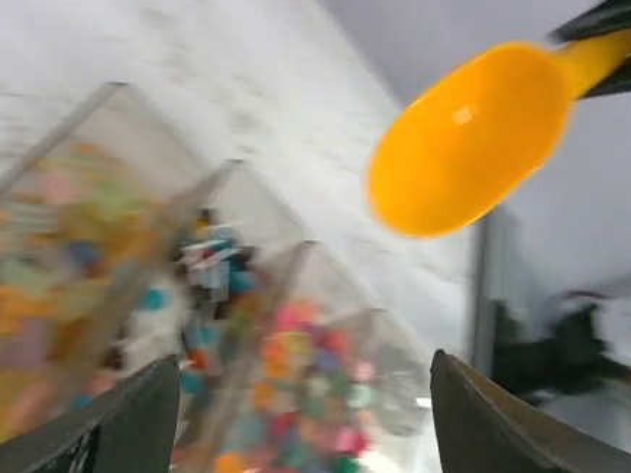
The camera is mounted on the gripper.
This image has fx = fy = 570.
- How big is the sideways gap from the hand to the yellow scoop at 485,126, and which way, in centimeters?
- right 7.3 cm
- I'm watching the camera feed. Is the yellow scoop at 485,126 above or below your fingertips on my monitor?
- above
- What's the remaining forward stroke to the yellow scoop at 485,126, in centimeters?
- 11.9 cm
